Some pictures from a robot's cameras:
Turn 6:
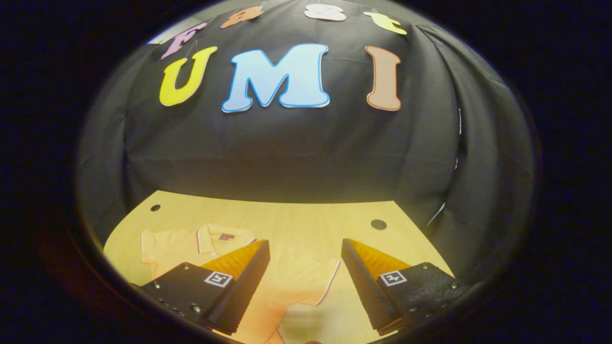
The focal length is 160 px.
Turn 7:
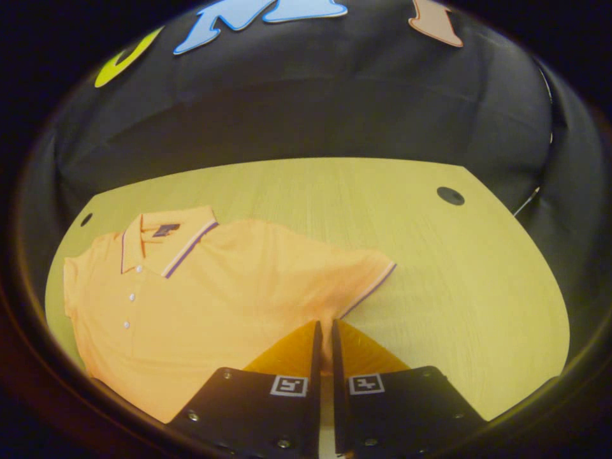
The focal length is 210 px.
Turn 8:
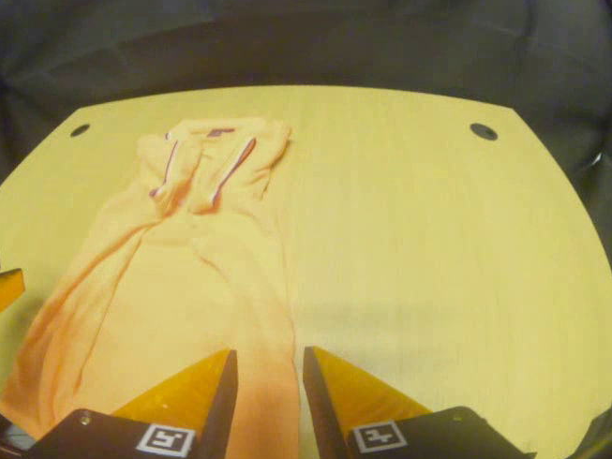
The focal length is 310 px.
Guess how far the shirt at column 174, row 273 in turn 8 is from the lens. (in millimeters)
Roughly 269 millimetres from the viewpoint.
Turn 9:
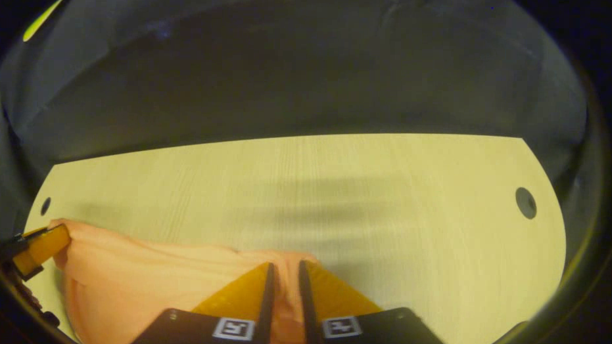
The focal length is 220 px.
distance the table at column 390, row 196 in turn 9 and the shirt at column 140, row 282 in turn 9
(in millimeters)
Looks like 248 millimetres.
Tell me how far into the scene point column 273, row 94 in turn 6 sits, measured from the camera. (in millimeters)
It's about 400 millimetres away.
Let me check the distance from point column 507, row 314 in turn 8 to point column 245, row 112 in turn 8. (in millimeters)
Best guess: 531 millimetres.
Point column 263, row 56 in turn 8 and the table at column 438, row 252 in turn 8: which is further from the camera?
Point column 263, row 56 in turn 8, I'd say.
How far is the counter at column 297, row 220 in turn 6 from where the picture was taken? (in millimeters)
The counter at column 297, row 220 in turn 6 sits about 451 millimetres away.
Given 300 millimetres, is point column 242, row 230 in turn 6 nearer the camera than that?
No.
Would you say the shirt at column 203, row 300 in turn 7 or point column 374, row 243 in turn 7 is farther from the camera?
Point column 374, row 243 in turn 7, it's more distant.
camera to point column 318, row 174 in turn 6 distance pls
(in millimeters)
Close to 505 millimetres.
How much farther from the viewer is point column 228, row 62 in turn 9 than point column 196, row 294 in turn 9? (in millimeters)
Close to 59 millimetres.
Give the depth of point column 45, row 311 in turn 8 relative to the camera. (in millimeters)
Somewhere near 213 millimetres.
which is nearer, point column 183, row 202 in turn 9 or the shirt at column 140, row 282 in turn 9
It looks like the shirt at column 140, row 282 in turn 9 is nearer.
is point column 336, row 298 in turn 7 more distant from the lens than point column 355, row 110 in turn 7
No.
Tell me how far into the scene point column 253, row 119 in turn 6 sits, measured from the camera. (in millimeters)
About 430 millimetres.
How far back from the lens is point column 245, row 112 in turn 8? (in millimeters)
The depth is 506 millimetres.
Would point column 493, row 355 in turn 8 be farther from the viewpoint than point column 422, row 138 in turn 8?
No.
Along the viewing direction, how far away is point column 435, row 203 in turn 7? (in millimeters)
About 262 millimetres.
